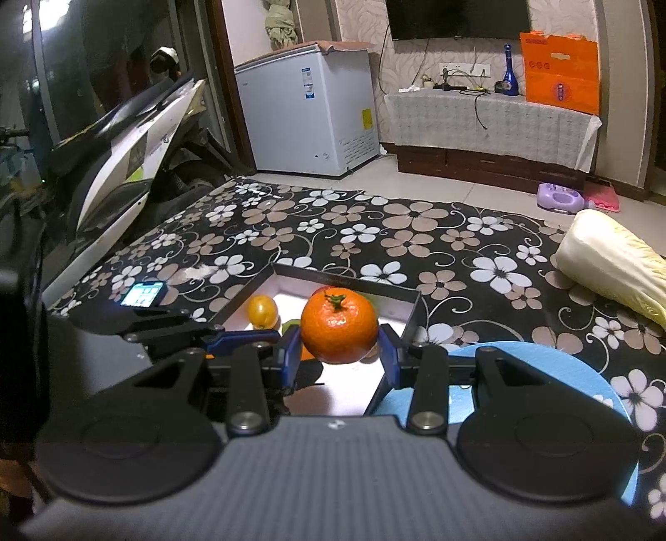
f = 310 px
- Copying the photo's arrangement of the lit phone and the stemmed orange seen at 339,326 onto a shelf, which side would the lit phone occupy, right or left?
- Left
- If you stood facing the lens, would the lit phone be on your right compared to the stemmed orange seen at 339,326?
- Yes
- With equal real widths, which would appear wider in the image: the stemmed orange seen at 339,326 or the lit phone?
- The stemmed orange
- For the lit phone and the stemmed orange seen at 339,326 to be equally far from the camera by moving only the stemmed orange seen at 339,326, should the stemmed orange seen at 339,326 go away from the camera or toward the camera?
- Away from the camera
